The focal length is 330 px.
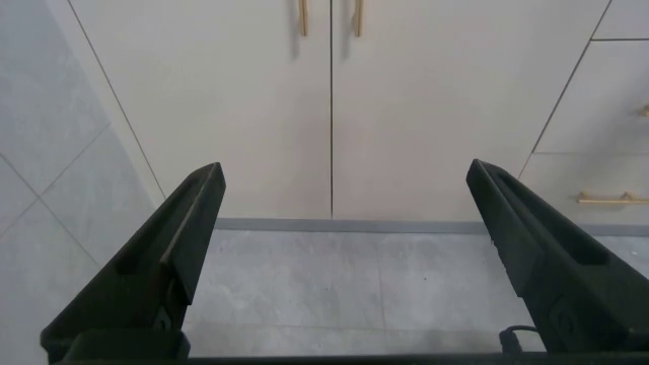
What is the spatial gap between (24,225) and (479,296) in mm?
957

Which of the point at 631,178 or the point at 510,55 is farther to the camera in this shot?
the point at 631,178

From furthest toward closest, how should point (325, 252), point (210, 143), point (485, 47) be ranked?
point (325, 252) > point (210, 143) > point (485, 47)

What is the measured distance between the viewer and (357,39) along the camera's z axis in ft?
1.834

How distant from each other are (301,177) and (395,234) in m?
0.386

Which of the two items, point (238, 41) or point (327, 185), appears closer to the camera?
point (238, 41)

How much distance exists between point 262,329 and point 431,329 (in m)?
0.411

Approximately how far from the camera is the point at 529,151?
2.317 feet

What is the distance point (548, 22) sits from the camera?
52.7 centimetres

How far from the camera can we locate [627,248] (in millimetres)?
923

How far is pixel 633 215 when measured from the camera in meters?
0.847

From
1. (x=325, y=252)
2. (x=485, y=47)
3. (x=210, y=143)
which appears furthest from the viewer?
(x=325, y=252)

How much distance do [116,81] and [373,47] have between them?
485mm

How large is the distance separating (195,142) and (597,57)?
0.777 meters

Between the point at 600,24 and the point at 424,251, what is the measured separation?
0.638 metres

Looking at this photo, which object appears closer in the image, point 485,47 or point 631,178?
point 485,47

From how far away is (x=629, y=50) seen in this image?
557 millimetres

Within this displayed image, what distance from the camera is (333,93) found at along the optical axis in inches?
24.90

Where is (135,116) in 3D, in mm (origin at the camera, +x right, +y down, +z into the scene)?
(-386, -143, 681)

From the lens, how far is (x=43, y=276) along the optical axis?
552 millimetres

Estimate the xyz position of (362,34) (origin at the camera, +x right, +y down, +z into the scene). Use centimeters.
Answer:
(6.6, -25.2, 55.4)

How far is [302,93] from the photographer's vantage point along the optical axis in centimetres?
63.5

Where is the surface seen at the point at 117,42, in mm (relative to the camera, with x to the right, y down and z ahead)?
(-359, -251, 576)
